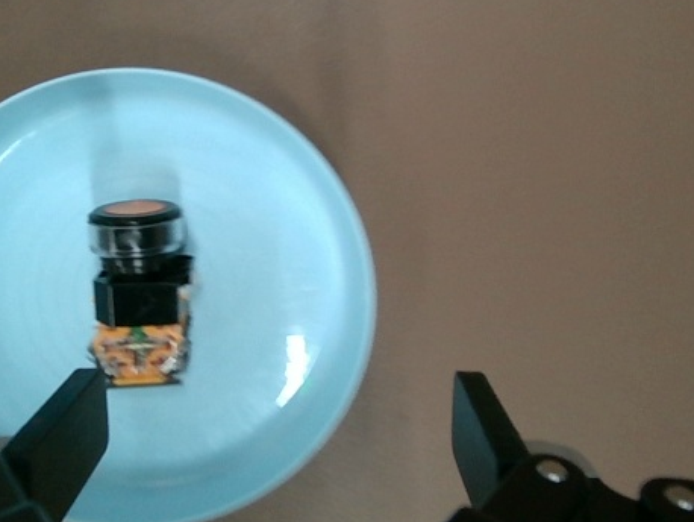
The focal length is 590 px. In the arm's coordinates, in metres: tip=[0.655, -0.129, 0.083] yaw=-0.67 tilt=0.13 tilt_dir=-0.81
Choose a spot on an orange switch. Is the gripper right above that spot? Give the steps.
Orange switch: at (138, 293)
Going straight down, the gripper lands at: (266, 306)
Gap right in the image ≈ -0.049 m
Gap up in the image ≈ 0.016 m
Image right, in the arm's axes = (cos(yaw), sin(yaw)) = (cos(-0.67), sin(-0.67)) = (0.784, -0.621)
Image up, in the arm's axes = (-sin(yaw), cos(yaw)) = (0.621, 0.784)
Move = gap right * image right + gap up * image up = -0.049 * (0.784, -0.621) + 0.016 * (0.621, 0.784) = (-0.028, 0.043) m
New position = tip + move = (0.655, -0.129) + (-0.028, 0.043) = (0.627, -0.086) m
Distance to move = sqrt((-0.028)^2 + 0.043^2) = 0.051 m
Lined up (within 0.02 m)? 0.051 >= 0.02, so no
